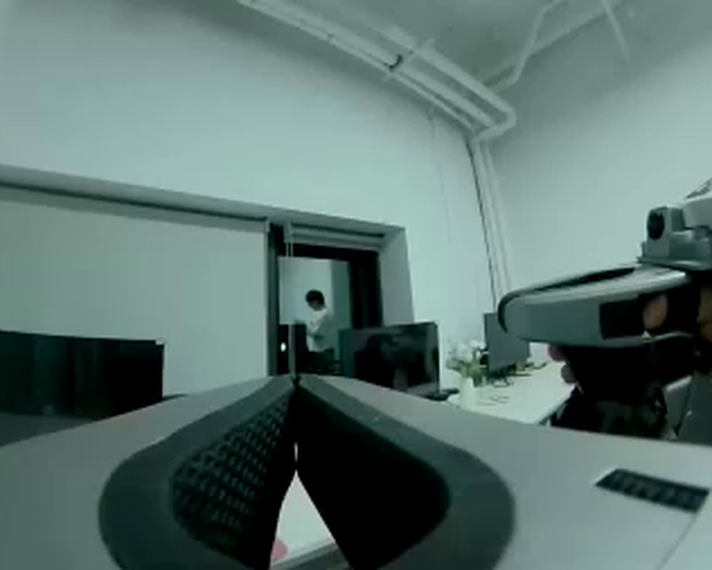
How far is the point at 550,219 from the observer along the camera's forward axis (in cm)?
289.8

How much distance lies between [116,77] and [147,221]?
714mm

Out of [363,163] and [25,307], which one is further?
[363,163]

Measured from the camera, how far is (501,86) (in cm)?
287.9

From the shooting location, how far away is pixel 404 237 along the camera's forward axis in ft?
7.37

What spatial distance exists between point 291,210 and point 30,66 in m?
1.44

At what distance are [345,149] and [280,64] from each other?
0.69 meters

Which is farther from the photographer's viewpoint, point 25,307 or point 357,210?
point 357,210

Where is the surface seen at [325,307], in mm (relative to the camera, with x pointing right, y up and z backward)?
(-182, -140, -2099)

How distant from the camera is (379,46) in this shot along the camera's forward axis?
75.18 inches

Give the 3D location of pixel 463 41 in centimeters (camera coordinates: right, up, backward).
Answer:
(103.2, 206.7, -251.6)

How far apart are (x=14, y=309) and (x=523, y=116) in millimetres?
4086

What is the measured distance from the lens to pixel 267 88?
168.6cm

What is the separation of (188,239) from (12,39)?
1.26 m

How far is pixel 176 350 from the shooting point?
1353mm

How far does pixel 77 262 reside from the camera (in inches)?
43.22

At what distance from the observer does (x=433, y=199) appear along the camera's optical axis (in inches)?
100.23

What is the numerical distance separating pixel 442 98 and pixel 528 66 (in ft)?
4.73

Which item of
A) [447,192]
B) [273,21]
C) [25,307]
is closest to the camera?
[25,307]

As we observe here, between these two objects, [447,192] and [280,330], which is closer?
[280,330]

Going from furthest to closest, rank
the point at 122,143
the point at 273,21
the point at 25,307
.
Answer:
1. the point at 273,21
2. the point at 122,143
3. the point at 25,307

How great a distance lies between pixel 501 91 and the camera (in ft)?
10.16

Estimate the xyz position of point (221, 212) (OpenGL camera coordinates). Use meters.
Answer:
(-0.640, 0.336, -1.520)
